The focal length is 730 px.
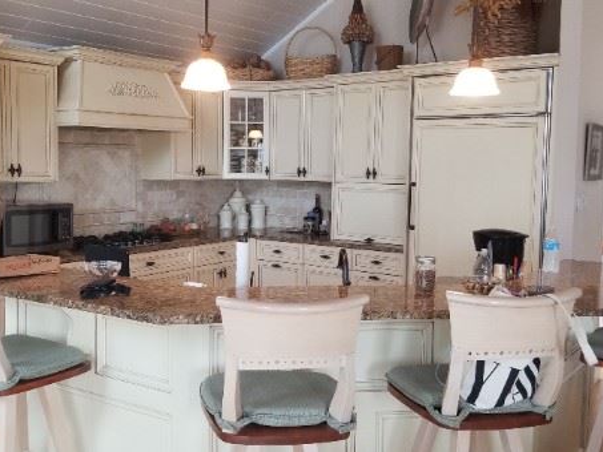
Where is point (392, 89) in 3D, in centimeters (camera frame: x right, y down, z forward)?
(64, -97, 522)

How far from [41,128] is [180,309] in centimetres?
256

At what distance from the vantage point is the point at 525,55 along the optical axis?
4530mm

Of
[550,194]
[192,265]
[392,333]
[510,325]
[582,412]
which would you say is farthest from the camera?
[192,265]

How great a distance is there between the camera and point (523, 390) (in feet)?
7.33

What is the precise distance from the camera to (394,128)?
5219 millimetres

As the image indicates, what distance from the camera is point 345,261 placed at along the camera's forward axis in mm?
2910

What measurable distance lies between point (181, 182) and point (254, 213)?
71cm

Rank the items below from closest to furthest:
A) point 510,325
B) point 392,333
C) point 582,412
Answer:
point 510,325 → point 392,333 → point 582,412

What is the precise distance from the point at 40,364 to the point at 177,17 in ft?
11.1

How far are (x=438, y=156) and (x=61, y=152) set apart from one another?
2.57 metres

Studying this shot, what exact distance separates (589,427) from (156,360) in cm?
229

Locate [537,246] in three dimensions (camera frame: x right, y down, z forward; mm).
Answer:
(1427, 125, 4494)

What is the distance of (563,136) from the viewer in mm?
4459

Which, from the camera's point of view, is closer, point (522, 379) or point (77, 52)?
point (522, 379)

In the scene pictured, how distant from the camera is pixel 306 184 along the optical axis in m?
6.27

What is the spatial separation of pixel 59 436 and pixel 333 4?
14.3 ft

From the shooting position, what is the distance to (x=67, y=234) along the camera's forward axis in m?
4.73

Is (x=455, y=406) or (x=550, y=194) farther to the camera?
(x=550, y=194)

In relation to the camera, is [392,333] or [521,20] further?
[521,20]

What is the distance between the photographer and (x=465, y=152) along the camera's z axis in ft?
15.4

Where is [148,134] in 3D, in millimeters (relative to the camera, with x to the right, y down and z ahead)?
(-1190, -709, 5592)

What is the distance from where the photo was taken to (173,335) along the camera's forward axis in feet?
8.22
